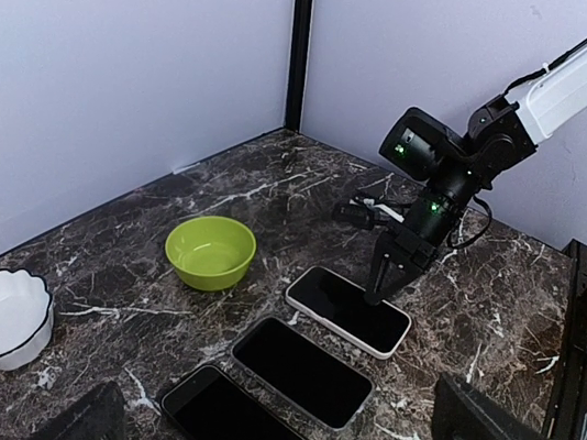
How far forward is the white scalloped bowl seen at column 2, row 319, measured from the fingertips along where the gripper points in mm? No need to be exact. 220 mm
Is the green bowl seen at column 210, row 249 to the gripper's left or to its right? left
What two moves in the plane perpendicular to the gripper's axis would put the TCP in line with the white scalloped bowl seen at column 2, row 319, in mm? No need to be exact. left by 340 mm; down by 194 mm
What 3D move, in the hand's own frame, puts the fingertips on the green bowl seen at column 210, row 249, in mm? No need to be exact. left by 88 mm; down by 173 mm; forward by 378 mm
